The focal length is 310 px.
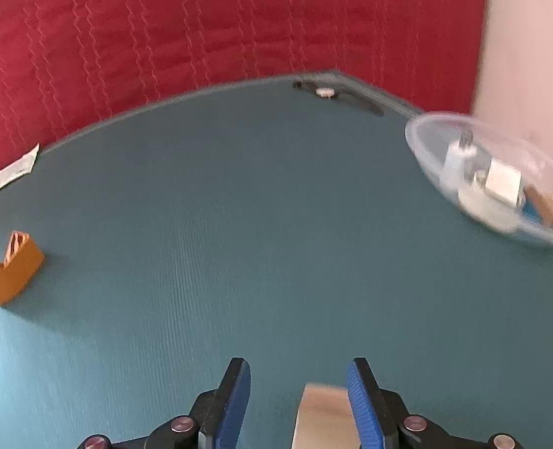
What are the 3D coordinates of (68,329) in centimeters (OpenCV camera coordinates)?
(-14.4, 6.2, 16.5)

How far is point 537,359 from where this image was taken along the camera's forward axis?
0.407ft

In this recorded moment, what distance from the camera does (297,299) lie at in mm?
173

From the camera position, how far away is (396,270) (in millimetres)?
185

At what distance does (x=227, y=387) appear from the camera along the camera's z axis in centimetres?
8.7

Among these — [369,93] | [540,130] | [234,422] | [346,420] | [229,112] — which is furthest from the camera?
[540,130]

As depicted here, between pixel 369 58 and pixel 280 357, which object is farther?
pixel 369 58

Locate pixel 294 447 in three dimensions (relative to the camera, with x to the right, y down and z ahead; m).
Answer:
(0.006, 0.095, 0.106)

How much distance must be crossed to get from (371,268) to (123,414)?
172 millimetres

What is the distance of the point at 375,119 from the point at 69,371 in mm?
423

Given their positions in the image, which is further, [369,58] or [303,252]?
[369,58]

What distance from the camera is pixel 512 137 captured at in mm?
301

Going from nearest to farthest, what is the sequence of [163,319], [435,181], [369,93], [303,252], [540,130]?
[163,319]
[303,252]
[435,181]
[369,93]
[540,130]

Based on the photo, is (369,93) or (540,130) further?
(540,130)

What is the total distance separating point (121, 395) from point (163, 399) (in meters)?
0.03

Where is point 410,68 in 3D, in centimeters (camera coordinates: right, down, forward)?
(31.5, -41.0, 64.8)

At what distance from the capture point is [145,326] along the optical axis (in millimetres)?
165

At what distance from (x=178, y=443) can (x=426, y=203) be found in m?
0.25

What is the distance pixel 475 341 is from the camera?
141mm

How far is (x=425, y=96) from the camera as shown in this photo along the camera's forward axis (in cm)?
70.9

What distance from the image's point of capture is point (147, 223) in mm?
241

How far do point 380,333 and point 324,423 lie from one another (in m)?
0.07

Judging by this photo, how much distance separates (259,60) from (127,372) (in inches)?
22.96
